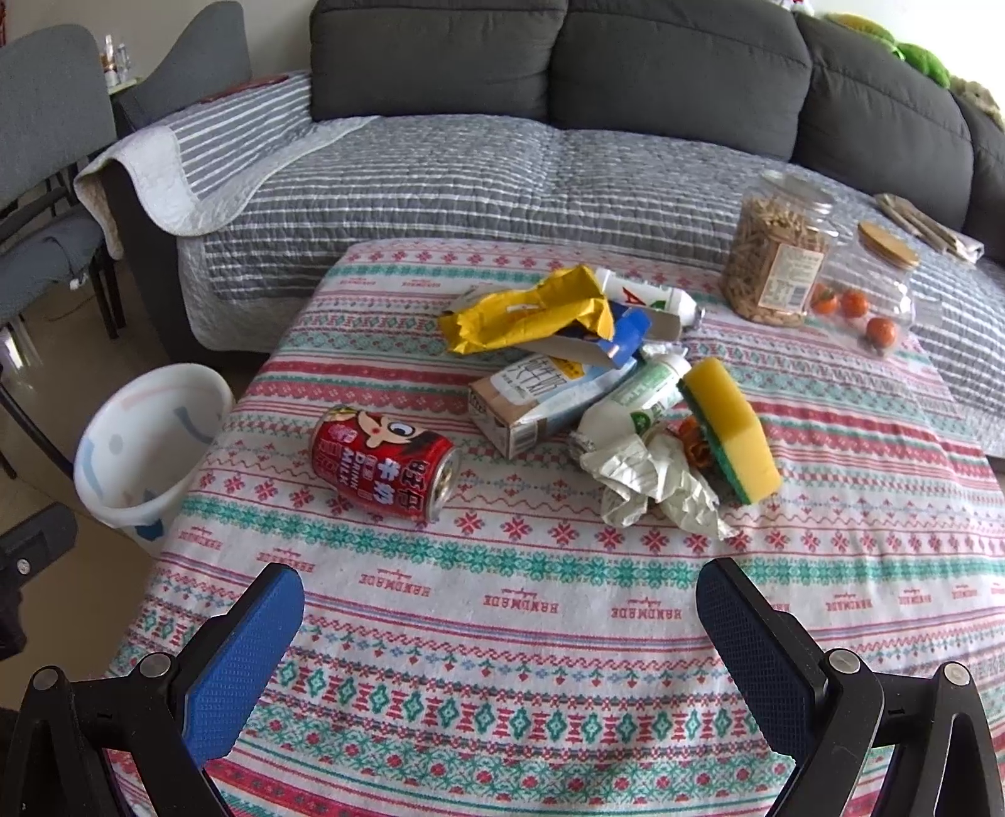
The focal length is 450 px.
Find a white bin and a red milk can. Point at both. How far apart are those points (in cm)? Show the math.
White bin: at (148, 453), depth: about 41.2 cm
Red milk can: at (384, 464), depth: about 25.6 cm
Difference in the image plane: about 35.6 cm
Depth difference = 41.2 - 25.6 = 15.6 cm
Straight-line distance = sqrt(difference in the image plane^2 + depth difference^2) = sqrt(35.6^2 + 15.6^2) = 38.9 cm
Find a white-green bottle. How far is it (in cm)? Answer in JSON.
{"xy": [635, 403], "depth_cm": 31.2}
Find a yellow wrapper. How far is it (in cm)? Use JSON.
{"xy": [528, 312], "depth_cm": 32.5}
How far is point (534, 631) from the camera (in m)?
0.229
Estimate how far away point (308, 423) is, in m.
0.335
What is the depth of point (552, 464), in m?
0.312
